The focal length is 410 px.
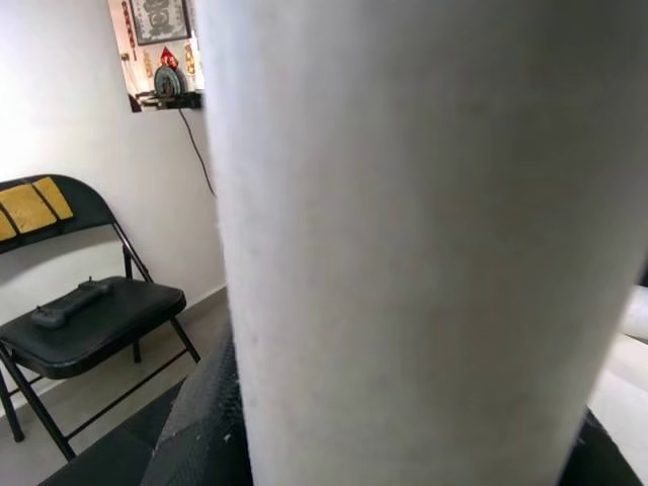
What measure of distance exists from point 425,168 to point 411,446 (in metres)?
0.041

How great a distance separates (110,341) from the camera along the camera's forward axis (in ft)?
3.314

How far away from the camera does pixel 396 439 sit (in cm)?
6.0

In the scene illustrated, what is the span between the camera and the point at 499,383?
0.189 feet

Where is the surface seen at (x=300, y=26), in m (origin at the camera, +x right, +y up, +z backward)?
(-0.003, 0.026, -0.050)

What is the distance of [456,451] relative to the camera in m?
0.061

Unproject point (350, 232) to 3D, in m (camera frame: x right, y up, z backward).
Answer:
(0.004, 0.001, -0.054)

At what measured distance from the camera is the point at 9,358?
1032 mm

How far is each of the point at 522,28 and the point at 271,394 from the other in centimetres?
6.0

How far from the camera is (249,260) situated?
0.199 ft

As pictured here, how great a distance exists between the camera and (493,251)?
0.053m

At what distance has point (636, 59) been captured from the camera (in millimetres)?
51

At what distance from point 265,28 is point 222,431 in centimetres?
5.7

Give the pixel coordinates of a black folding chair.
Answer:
(86, 315)
